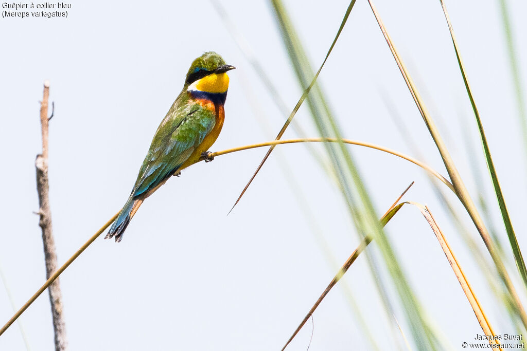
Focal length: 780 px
[request] Roughly how long would you say the perched bee-eater is? Use a full sentence.
[reply] End to end, the perched bee-eater spans about 162 millimeters.
[request] Find the true width of the perched bee-eater. Use a full sentence.
[reply] The width across the perched bee-eater works out to 42 millimeters.
[request] Where along the depth axis is the perched bee-eater, counting from the camera? Use a full sentence.
[reply] Seen from the camera, the perched bee-eater lies at a depth of 595 millimeters.
